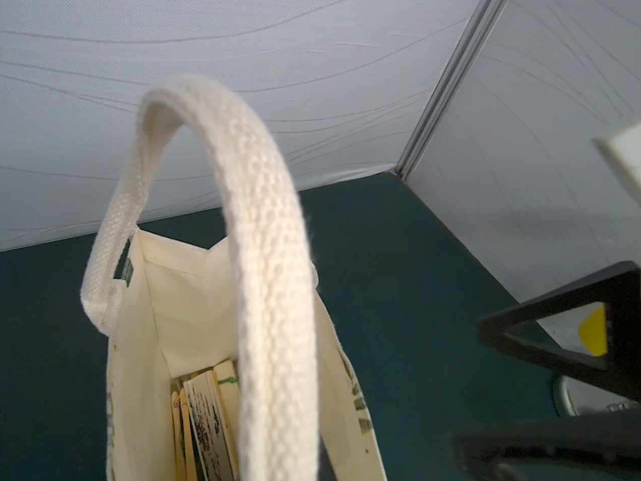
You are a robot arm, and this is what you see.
Camera-to-folding fans seen at column 208, row 423 range? A rough figure will do. Use a full sentence. The folding fans seen at column 208, row 423 have a depth from the camera of 314 mm.
Does the gap between the lens and the raised handle seen at column 262, row 276 exceed 100 mm? Write 1 for yes and 0 for no. 0
What is the true 3D distance from the point at column 119, row 97 to the folding fans seen at column 208, row 423? A rough figure will do. Use a full sentence. A straight line from the point at column 119, row 97 to the folding fans seen at column 208, row 423 would be 376 mm long.
From the camera, how far is the point at column 33, row 198? A rough figure will do. Use a full sentence. From the lens, the point at column 33, row 198 is about 428 mm away.
